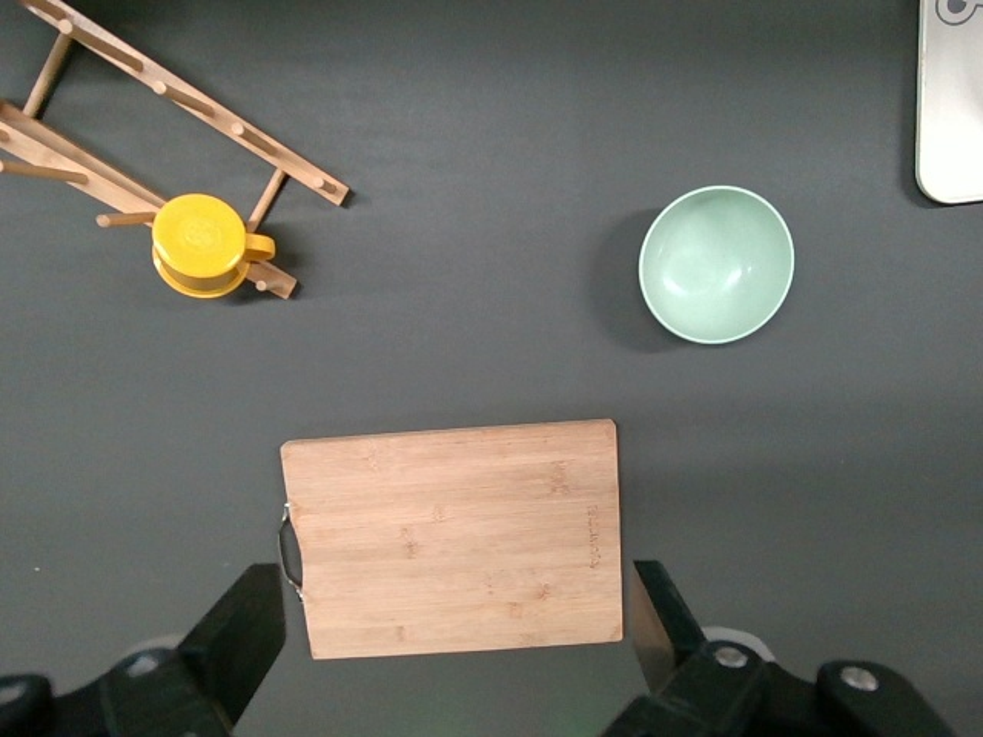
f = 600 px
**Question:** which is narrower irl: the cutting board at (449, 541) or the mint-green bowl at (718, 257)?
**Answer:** the mint-green bowl

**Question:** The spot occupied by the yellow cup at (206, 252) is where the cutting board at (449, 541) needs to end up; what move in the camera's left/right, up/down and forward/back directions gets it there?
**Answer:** 178 mm to the left, 264 mm up and 143 mm back

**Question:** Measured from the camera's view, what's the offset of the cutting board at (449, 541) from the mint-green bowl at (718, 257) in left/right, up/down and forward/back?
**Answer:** 254 mm to the left, 278 mm down and 52 mm forward

